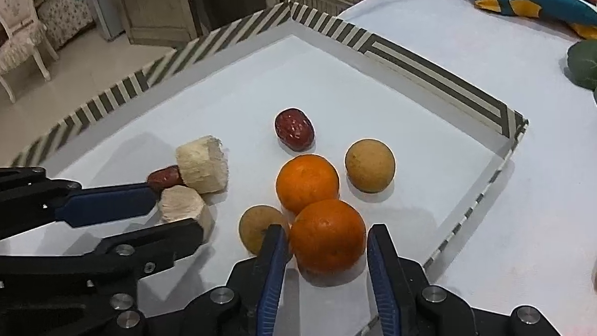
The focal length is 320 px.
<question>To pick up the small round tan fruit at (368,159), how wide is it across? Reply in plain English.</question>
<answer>To fit around the small round tan fruit at (368,159), the fingers should spread 2.6 centimeters.</answer>
